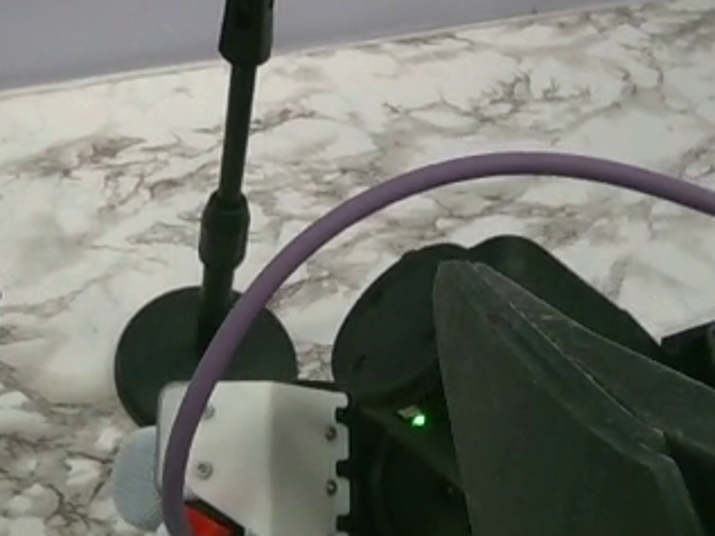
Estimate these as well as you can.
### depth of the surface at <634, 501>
~81 mm

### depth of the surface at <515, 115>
~759 mm

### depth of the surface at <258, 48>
~348 mm

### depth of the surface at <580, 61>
~831 mm

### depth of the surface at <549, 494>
~102 mm

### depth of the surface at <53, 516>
~466 mm

